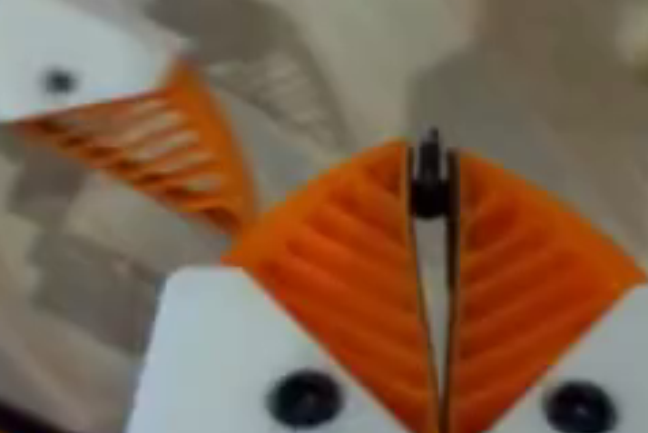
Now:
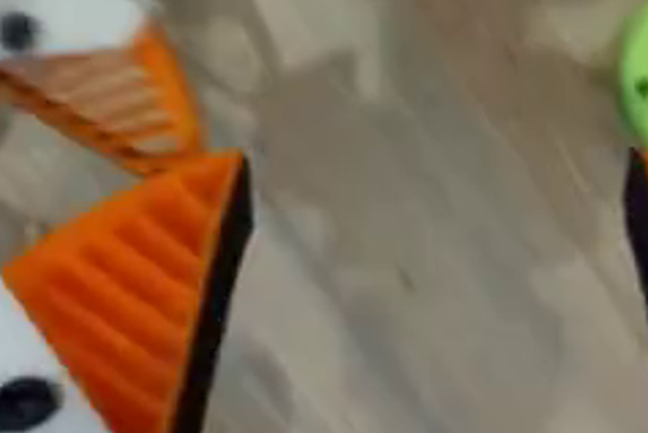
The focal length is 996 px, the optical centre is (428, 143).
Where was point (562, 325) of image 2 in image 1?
hidden
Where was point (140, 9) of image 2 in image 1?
[166, 53]
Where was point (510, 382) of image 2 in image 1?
hidden
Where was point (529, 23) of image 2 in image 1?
[572, 27]
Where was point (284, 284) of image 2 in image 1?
hidden
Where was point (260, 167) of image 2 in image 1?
hidden
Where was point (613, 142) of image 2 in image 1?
out of view
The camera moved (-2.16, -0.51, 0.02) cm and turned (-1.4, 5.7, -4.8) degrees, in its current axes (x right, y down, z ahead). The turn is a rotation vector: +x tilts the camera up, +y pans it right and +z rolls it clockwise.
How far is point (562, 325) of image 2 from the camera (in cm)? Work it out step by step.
Match in image 1: hidden, so can't triangulate
Depth by eye ~ 47.4 cm
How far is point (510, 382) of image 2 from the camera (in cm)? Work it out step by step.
Match in image 1: hidden, so can't triangulate
Depth by eye ~ 47.8 cm
